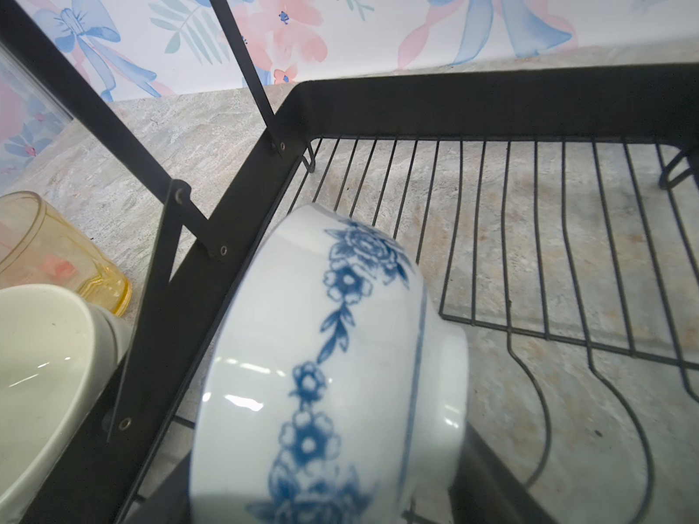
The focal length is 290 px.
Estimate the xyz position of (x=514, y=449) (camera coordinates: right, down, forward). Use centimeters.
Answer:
(8.4, 8.9, 15.3)

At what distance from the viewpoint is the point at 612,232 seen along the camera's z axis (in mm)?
200

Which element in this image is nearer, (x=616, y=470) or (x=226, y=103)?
(x=616, y=470)

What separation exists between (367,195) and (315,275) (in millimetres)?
195

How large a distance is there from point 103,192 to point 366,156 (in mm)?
322

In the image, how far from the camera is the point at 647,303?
17.5cm

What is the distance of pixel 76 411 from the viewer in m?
0.124

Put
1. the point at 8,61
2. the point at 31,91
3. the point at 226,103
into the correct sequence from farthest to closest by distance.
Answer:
1. the point at 31,91
2. the point at 8,61
3. the point at 226,103

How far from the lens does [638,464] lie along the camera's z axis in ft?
0.469

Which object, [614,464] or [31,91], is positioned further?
[31,91]

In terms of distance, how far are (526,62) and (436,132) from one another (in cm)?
17.7

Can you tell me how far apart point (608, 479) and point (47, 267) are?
33.8 cm

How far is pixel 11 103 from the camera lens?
0.458 m

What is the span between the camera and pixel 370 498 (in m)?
0.065

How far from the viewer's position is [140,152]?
0.122 m

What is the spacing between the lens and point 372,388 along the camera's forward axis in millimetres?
65

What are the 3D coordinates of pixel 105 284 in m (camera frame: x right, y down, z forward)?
(-0.197, 0.017, 0.229)

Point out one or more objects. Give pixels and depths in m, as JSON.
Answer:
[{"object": "blue-and-white floral porcelain bowl", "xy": [327, 363], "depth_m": 0.063}]
